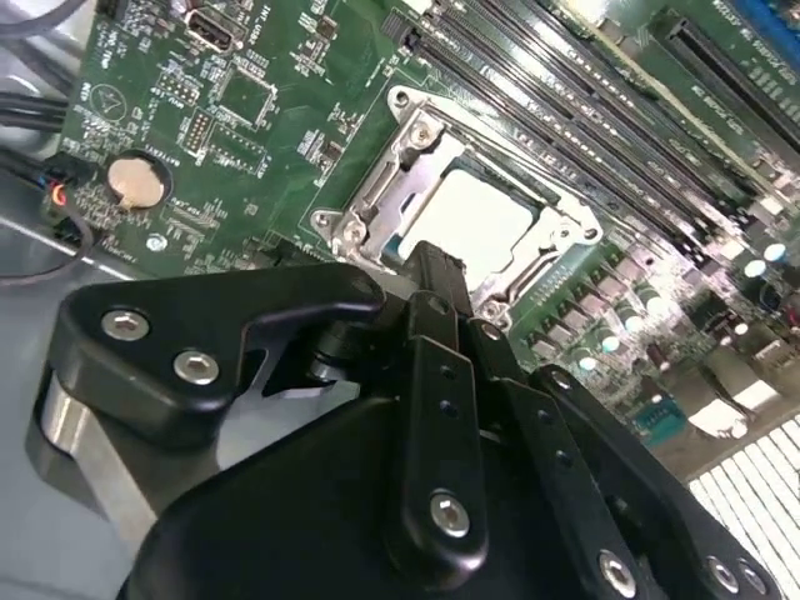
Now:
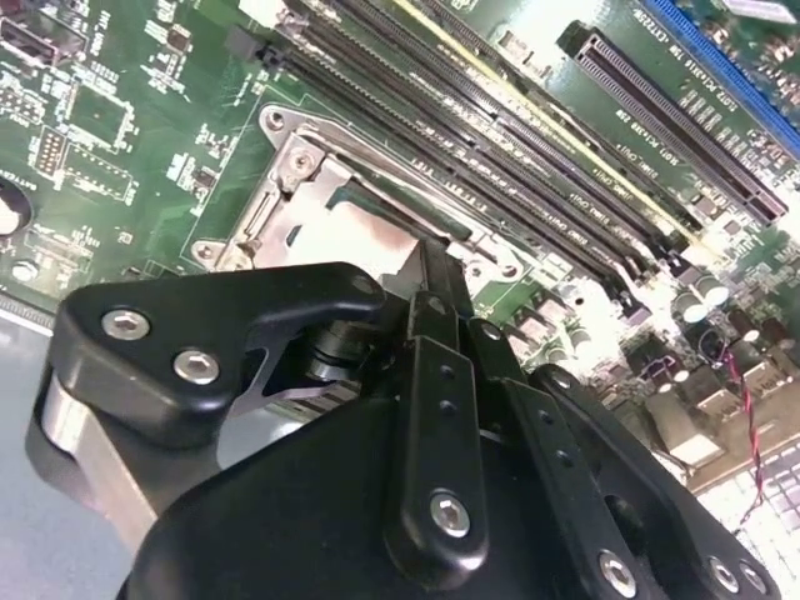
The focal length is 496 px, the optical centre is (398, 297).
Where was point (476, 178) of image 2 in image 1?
[570, 148]
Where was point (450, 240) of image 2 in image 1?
[544, 204]
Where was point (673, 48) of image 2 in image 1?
[743, 30]
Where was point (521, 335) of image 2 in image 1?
[597, 294]
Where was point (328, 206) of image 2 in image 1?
[442, 175]
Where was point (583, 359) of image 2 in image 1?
[651, 315]
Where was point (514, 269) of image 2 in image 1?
[595, 232]
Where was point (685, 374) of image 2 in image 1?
[744, 327]
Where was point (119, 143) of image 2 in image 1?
[260, 121]
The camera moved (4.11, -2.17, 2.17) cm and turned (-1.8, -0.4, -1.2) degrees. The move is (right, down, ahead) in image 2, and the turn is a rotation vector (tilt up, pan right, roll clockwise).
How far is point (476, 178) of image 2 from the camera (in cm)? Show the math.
In image 1: (570, 148)
Lens distortion: small
Corrected for the turn = (570, 148) rotated by (1.8, 0.4, 1.2) degrees = (579, 134)
Disparity in x = 579 - 476 = 103 px
Pixels from centre = 579 - 398 = 181 px
Depth = (focal length · move right - pixels from centre · move ahead) / disparity = (496 · 4.11 - 181 · 2.17) / 103 = (2038.56 - 392.77) / 103 = 1645.79 / 103 = 16.0 cm
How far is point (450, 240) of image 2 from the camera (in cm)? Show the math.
In image 1: (544, 204)
Lens distortion: small
Corrected for the turn = (544, 204) rotated by (1.8, 0.4, 1.2) degrees = (551, 191)
Disparity in x = 551 - 450 = 101 px
Pixels from centre = 551 - 398 = 153 px
Depth = (focal length · move right - pixels from centre · move ahead) / disparity = (496 · 4.11 - 153 · 2.17) / 101 = (2038.56 - 332.01) / 101 = 1706.55 / 101 = 16.9 cm
